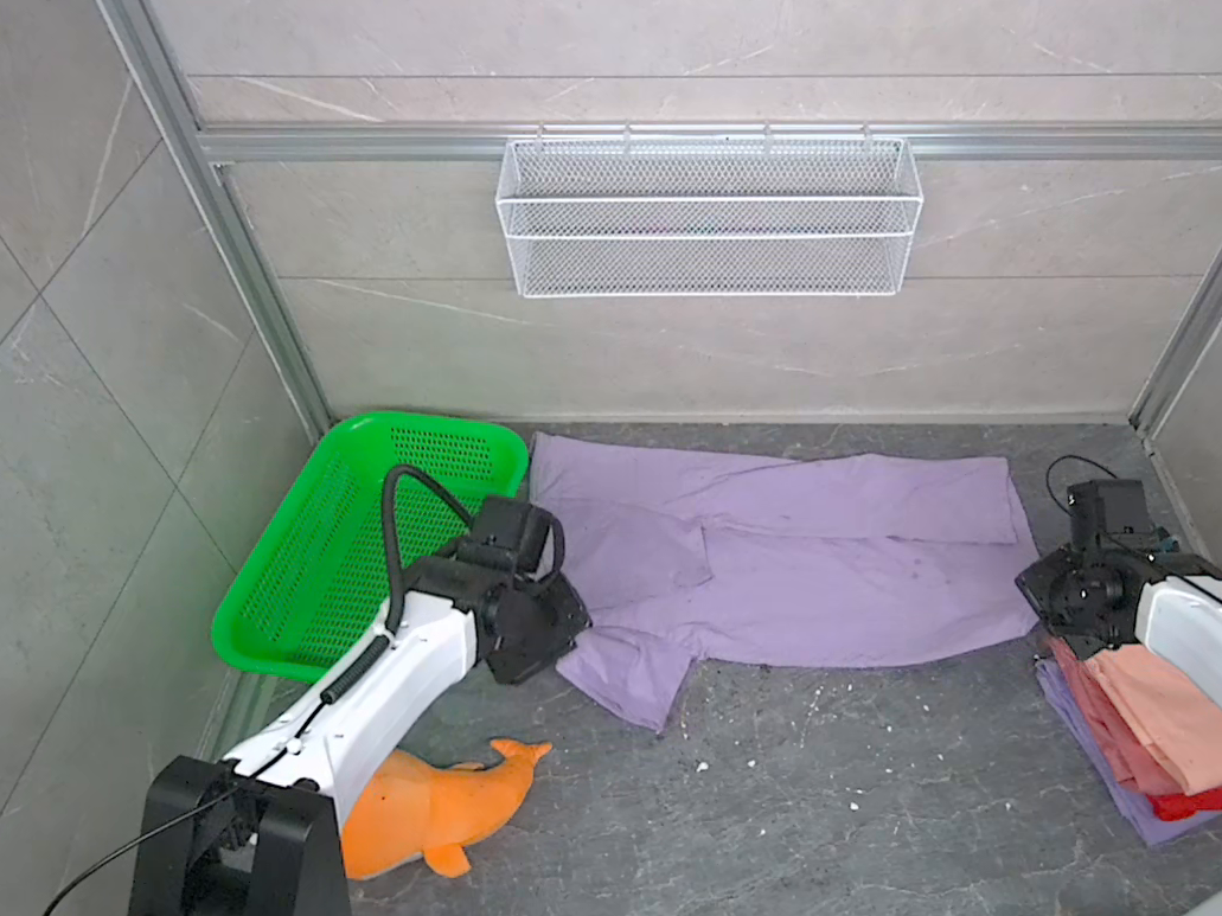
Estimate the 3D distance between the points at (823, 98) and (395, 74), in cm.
44.4
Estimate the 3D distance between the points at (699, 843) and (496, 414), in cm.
69.3
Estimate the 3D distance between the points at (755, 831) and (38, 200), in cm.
86.7
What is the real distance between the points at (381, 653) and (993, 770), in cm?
66.0
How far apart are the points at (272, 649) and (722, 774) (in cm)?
53.3
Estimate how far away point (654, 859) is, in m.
0.850
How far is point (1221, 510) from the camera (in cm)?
112.0
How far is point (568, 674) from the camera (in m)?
0.899
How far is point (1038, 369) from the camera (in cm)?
119.7
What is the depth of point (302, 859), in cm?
42.0
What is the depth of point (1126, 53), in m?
0.883
